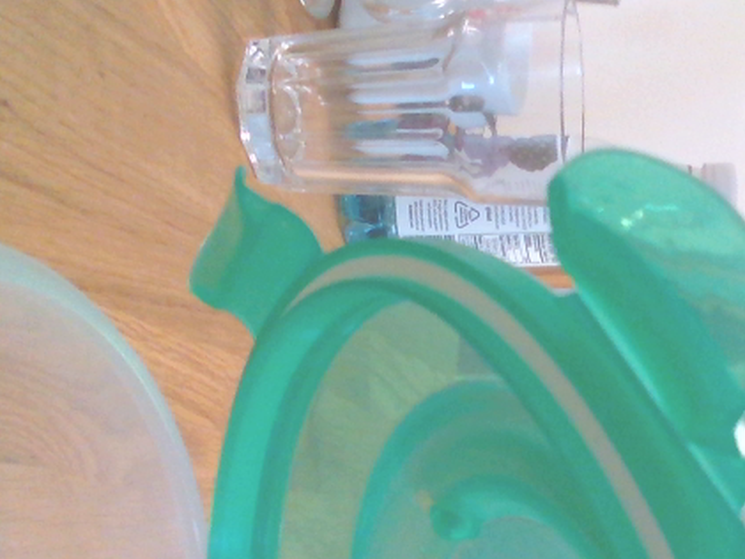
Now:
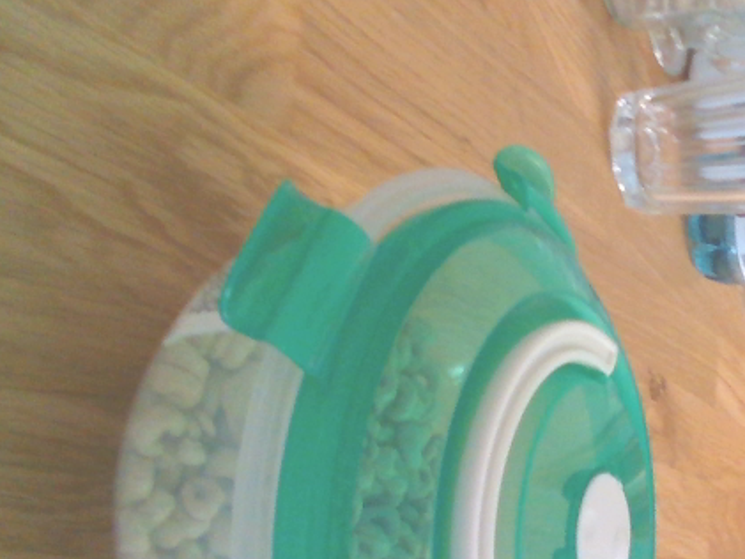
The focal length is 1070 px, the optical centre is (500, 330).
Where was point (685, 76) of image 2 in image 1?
[334, 22]
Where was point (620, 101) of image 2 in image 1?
[249, 49]
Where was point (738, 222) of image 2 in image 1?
[399, 199]
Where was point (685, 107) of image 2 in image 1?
[335, 62]
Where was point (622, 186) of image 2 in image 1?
[253, 157]
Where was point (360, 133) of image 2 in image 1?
out of view
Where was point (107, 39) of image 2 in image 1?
out of view
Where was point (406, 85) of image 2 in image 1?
out of view
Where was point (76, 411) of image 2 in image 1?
out of view
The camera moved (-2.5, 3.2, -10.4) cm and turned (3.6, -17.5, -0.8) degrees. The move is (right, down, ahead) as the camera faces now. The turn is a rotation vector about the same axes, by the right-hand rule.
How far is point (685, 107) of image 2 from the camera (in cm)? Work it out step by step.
Match in image 1: (335, 62)
Lens distortion: small
With the camera's turn undone = (335, 62) rotated by (-3.6, 17.5, 0.8) degrees = (668, 133)
Disparity in y = 133 - 107 = 26 px
Pixels from centre = 133 - 330 = -197 px
Depth = (focal length · move down - pixels from centre · move ahead) / disparity = (1070 · 3.2 - (-197) · (-10.4)) / 26 = (3424 - 2048.8) / 26 = 1375.2 / 26 = 52.9 cm
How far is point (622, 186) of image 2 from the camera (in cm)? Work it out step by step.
Match in image 1: (253, 157)
Lens distortion: small
With the camera's turn undone = (253, 157) rotated by (-3.6, 17.5, 0.8) degrees = (587, 228)
Disparity in y = 228 - 186 = 42 px
Pixels from centre = 228 - 330 = -102 px
Depth = (focal length · move down - pixels from centre · move ahead) / disparity = (1070 · 3.2 - (-102) · (-10.4)) / 42 = (3424 - 1060.8) / 42 = 2363.2 / 42 = 56.3 cm
